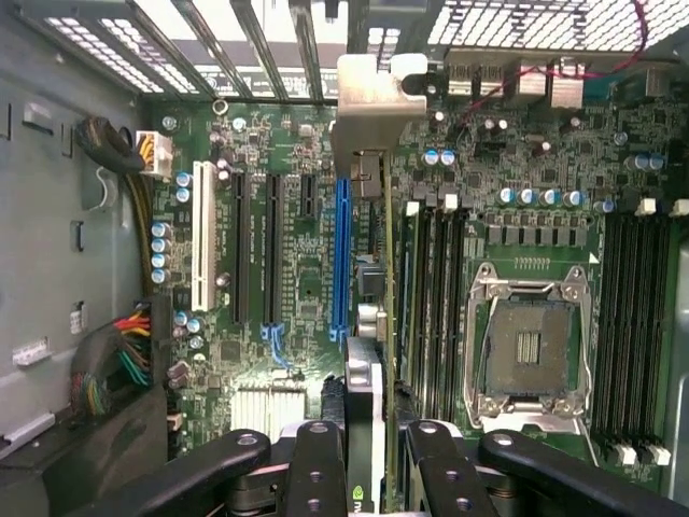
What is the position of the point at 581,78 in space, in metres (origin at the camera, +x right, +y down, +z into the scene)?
(0.126, -0.098, 0.221)

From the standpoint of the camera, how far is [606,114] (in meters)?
0.251

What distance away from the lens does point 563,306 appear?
25.6 centimetres

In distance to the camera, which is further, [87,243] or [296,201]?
[296,201]

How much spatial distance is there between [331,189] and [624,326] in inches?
7.77

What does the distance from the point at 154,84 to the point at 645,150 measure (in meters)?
0.286

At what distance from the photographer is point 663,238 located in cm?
25.2

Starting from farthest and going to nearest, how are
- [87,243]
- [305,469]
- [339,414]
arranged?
1. [87,243]
2. [339,414]
3. [305,469]

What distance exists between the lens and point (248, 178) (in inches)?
9.76

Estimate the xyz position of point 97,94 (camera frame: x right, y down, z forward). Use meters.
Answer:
(-0.121, -0.083, 0.206)

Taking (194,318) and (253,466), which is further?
(194,318)

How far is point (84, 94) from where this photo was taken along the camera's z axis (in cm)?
19.6

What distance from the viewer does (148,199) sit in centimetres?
24.9

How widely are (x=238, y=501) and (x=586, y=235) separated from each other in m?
0.245

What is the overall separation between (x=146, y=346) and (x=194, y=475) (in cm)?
17.2

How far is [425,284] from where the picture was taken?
0.836ft

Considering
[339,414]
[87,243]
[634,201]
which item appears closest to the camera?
[339,414]

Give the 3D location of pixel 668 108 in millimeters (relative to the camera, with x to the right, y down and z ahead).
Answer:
(195, -93, 251)

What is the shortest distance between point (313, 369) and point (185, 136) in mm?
160

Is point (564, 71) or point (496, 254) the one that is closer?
point (564, 71)

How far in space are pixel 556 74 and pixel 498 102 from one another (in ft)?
0.108

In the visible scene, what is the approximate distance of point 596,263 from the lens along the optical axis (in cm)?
25.6

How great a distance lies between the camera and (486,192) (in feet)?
0.830
